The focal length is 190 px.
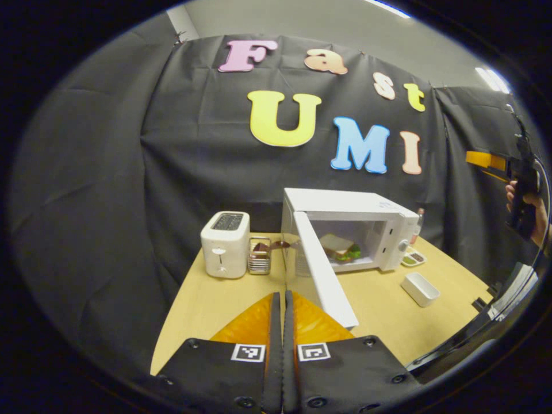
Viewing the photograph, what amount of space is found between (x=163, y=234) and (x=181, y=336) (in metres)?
0.657

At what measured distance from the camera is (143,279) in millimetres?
653

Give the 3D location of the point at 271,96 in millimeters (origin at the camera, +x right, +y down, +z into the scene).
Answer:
(-27, -608, 740)

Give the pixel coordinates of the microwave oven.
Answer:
(366,224)

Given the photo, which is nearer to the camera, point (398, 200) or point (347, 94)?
point (347, 94)

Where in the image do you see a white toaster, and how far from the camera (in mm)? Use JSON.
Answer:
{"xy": [224, 244], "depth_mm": 493}

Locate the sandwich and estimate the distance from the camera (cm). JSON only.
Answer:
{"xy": [340, 248], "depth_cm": 62.5}

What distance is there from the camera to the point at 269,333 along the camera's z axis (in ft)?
0.261

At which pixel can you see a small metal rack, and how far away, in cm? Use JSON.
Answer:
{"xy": [260, 256], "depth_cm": 57.8}

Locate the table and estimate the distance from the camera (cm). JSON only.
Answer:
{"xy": [210, 305], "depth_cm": 41.2}

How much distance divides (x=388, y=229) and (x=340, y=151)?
0.523 metres

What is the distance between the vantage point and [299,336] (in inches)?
2.99

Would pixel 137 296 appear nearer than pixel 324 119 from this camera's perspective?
Yes

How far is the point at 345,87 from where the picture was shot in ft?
2.476

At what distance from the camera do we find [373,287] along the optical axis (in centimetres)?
50.5

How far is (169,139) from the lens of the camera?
68.8cm

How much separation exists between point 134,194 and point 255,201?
1.873ft

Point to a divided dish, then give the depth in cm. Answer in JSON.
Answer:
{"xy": [413, 258], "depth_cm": 64.1}

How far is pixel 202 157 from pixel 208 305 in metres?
0.665

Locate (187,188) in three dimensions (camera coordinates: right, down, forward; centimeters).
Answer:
(-41.0, -9.7, 78.2)

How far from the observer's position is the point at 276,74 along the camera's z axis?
717 millimetres

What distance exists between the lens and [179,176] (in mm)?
754
